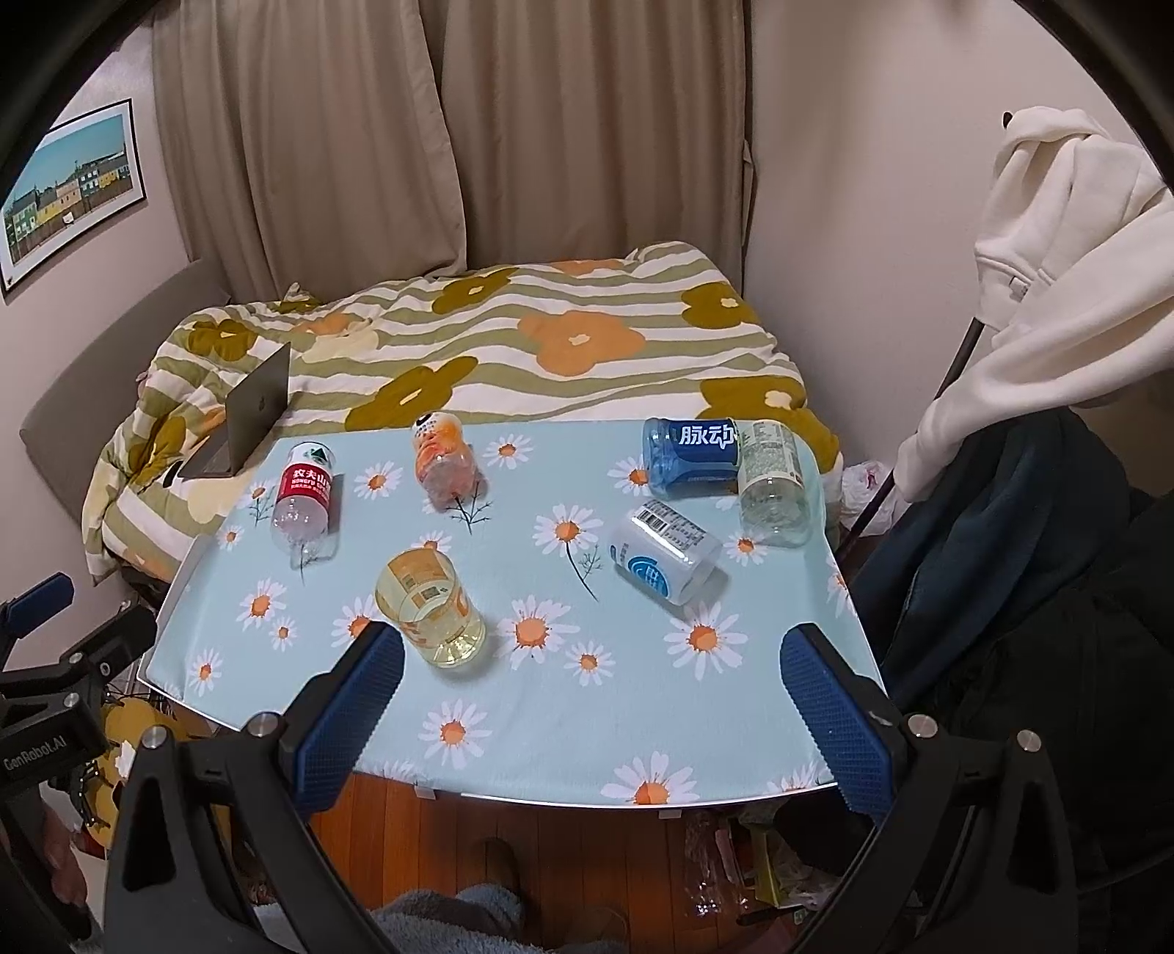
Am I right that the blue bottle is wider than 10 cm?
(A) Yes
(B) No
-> (B) No
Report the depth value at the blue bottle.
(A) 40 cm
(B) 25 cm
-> (A) 40 cm
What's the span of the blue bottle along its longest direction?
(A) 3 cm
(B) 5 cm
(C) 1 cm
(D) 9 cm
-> (D) 9 cm
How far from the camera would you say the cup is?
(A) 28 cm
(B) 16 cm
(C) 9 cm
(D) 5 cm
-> (A) 28 cm
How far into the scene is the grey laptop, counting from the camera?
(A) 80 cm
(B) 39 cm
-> (A) 80 cm
